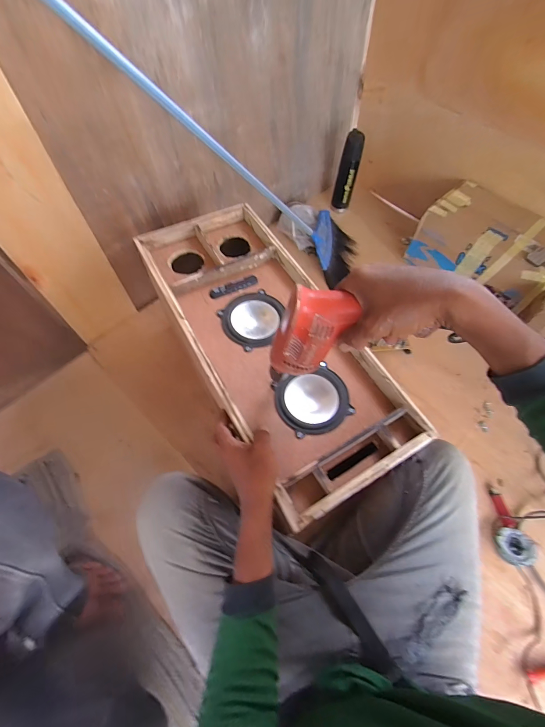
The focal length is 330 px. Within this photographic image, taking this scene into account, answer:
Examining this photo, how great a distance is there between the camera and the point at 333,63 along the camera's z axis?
2.981 feet

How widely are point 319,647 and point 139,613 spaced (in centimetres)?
36.9

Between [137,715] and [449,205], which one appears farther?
[449,205]

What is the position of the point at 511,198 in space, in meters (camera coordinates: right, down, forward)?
(0.660, -0.452, 0.878)

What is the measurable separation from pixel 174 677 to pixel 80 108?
1.031 metres

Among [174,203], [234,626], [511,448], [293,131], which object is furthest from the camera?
[293,131]

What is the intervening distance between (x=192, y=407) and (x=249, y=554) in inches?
18.31

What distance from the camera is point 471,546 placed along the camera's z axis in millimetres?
558

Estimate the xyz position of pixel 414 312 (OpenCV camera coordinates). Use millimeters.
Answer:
(131, -47, 295)

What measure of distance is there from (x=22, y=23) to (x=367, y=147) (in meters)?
0.998

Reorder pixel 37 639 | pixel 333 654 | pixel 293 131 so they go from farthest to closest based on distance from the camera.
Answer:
pixel 293 131 → pixel 37 639 → pixel 333 654

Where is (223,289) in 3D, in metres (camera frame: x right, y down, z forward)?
(-0.098, -0.149, 0.666)

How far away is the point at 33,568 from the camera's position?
0.364 meters

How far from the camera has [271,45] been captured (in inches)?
29.69

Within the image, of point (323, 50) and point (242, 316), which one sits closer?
point (242, 316)

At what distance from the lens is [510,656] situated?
0.574m

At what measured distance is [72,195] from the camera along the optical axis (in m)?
0.671

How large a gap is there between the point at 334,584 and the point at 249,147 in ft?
3.323

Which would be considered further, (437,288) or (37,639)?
(37,639)

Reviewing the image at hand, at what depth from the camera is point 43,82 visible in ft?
1.784

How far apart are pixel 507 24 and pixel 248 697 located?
130.4 cm

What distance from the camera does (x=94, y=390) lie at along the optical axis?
835 mm

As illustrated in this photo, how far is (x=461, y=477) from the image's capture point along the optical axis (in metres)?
0.593
